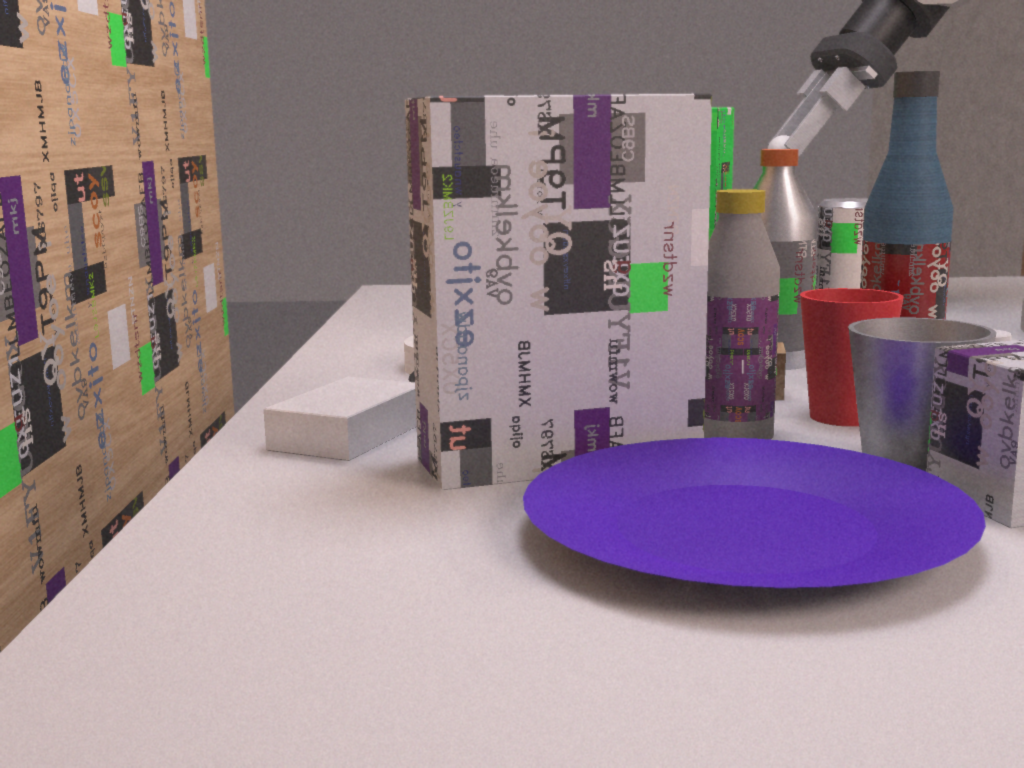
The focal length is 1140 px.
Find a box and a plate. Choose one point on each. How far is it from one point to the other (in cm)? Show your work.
Box: at (555, 277), depth ≈ 63.4 cm
Plate: at (754, 512), depth ≈ 58.6 cm
Gap in the image plane ≈ 16.1 cm
Depth gap = 63.4 − 58.6 = 4.8 cm
Distance = √(gap in the image plane² + depth gap²) = √(16.1² + 4.8²) = 16.8 cm
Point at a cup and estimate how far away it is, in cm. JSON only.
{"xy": [836, 348], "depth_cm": 74.5}
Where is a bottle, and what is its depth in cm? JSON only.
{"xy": [741, 320], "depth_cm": 70.3}
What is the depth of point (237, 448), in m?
0.731
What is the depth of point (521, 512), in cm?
60.4
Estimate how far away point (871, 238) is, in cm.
80.4
